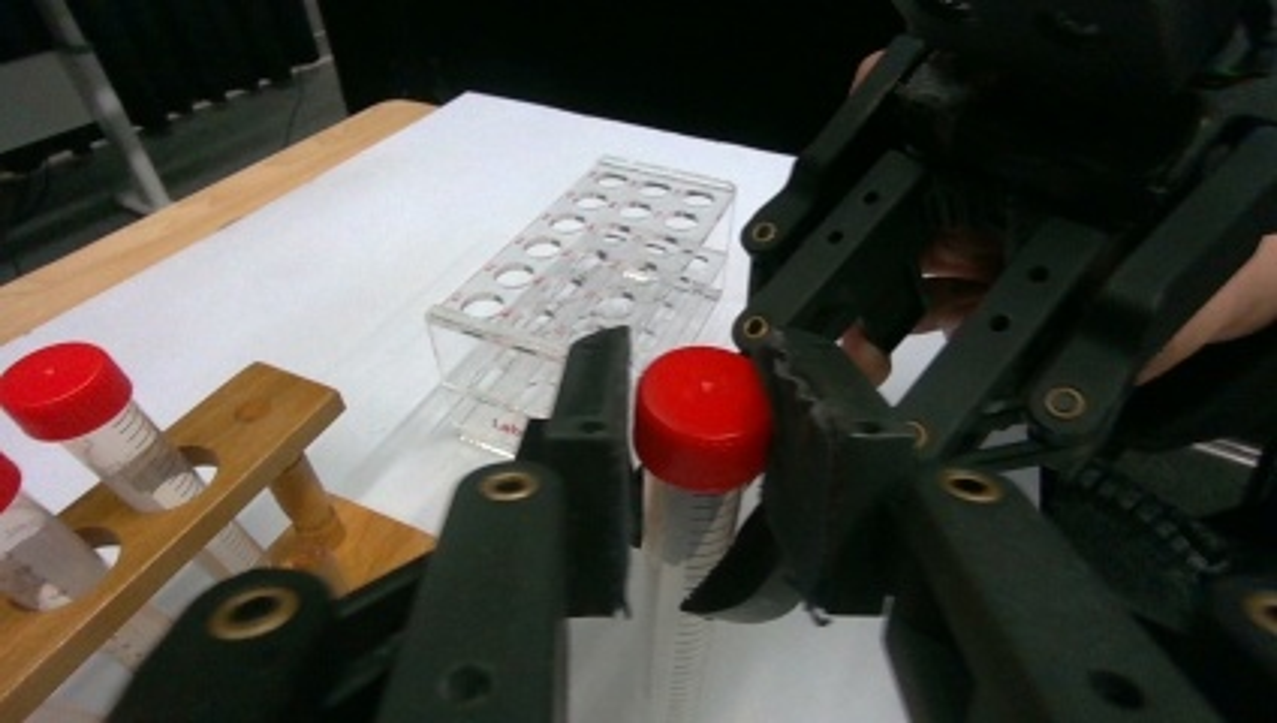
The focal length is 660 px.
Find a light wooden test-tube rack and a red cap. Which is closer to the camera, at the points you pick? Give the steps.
Light wooden test-tube rack: pixel (251, 429), depth ≈ 19.1 cm
Red cap: pixel (703, 414), depth ≈ 8.8 cm
Comparison: 8.8 < 19.1
Closer: red cap
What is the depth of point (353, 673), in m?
0.062
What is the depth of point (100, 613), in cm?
15.0
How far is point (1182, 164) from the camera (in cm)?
10.0
